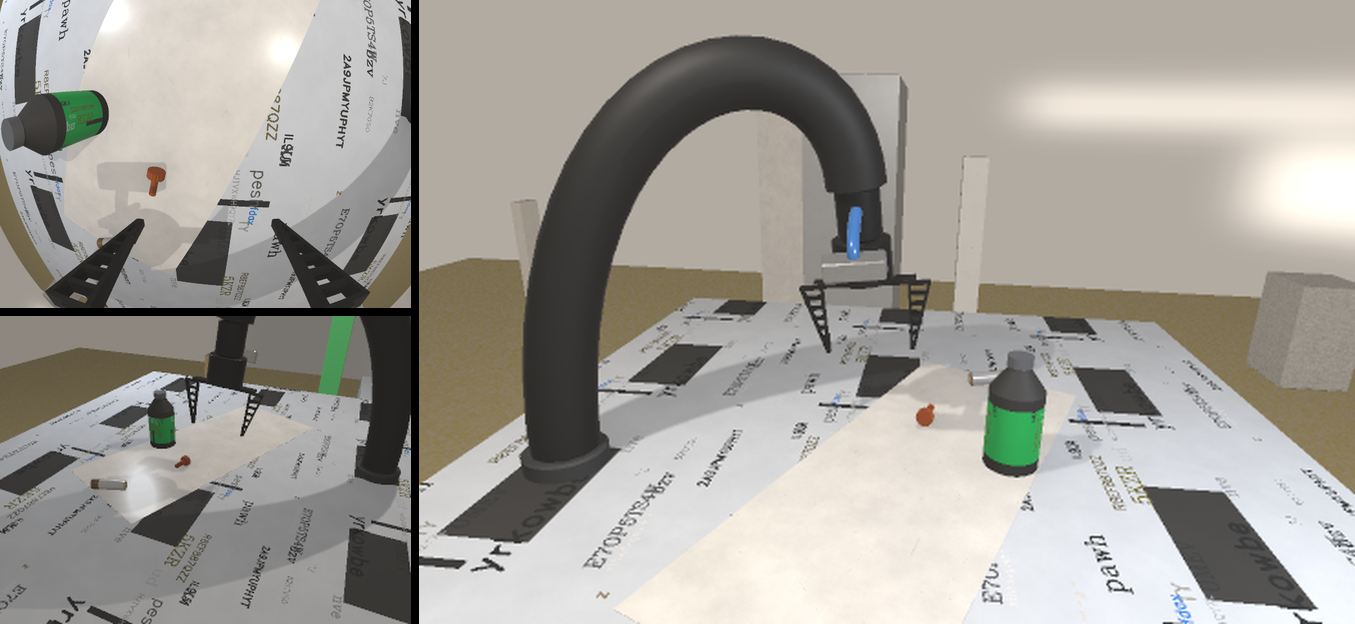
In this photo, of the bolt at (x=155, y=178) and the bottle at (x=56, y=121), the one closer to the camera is the bottle.
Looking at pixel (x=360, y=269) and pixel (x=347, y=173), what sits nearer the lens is pixel (x=347, y=173).
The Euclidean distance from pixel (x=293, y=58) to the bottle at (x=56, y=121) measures 26 cm.
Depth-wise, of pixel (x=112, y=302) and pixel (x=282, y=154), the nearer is pixel (x=282, y=154).
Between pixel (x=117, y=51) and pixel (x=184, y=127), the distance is 14 cm.
